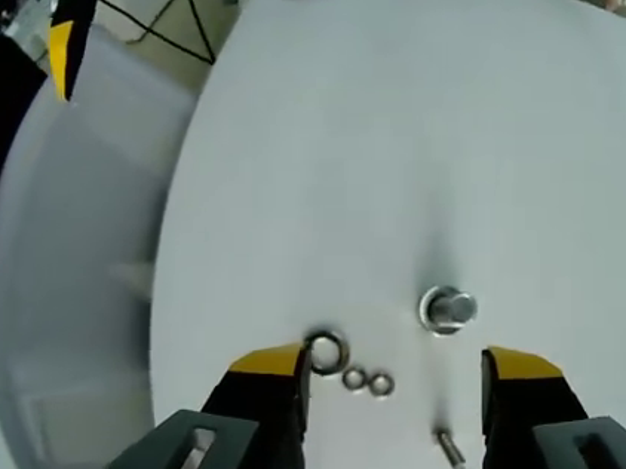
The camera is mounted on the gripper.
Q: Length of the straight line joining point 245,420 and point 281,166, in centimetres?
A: It comes to 22.0 cm.
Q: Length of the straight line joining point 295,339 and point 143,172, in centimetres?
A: It comes to 22.0 cm.
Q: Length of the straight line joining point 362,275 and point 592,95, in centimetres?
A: It comes to 33.2 cm.
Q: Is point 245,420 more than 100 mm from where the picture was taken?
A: No
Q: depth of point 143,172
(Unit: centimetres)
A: Roughly 28.6 cm.
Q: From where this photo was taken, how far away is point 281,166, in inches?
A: Approximately 10.4 in.
